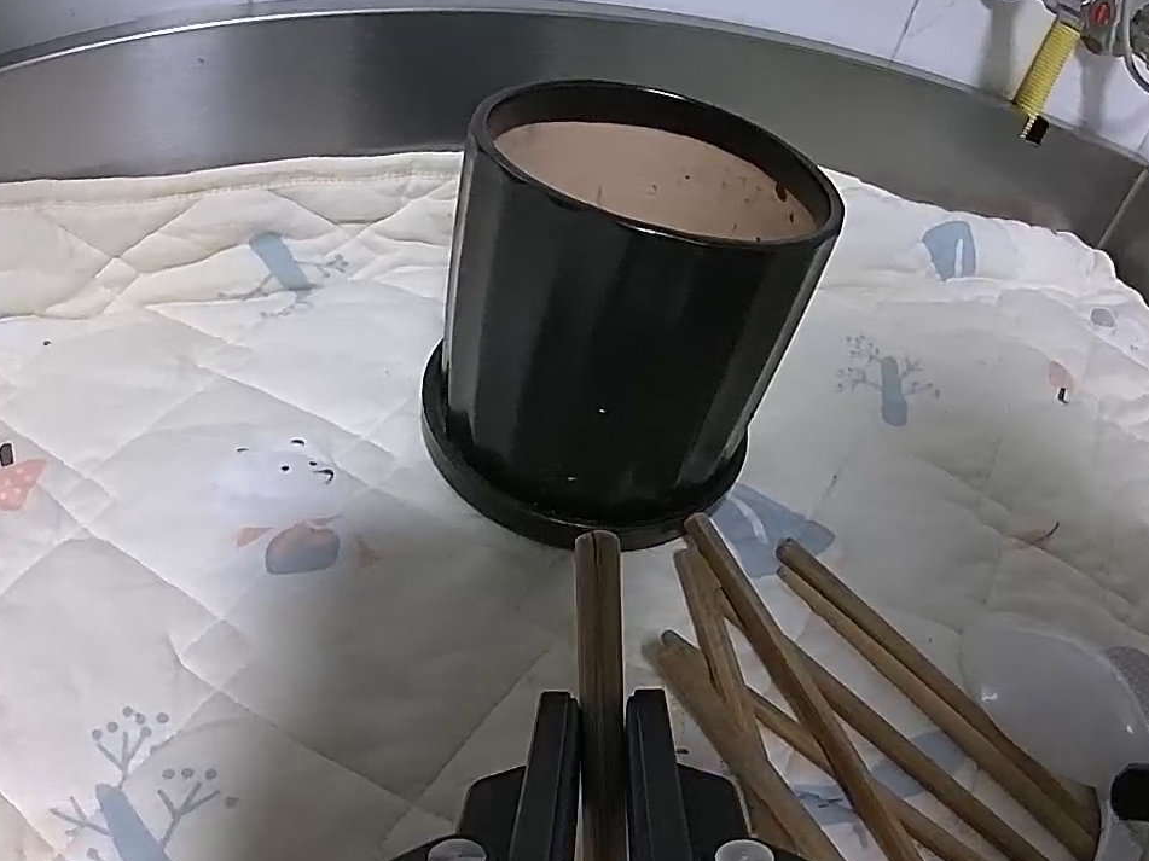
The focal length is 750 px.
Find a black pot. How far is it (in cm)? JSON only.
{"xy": [643, 243], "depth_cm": 15.2}
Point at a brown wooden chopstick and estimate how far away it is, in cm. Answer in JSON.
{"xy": [596, 553], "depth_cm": 14.0}
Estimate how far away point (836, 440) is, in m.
0.290
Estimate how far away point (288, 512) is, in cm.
21.3
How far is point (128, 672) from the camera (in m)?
0.170
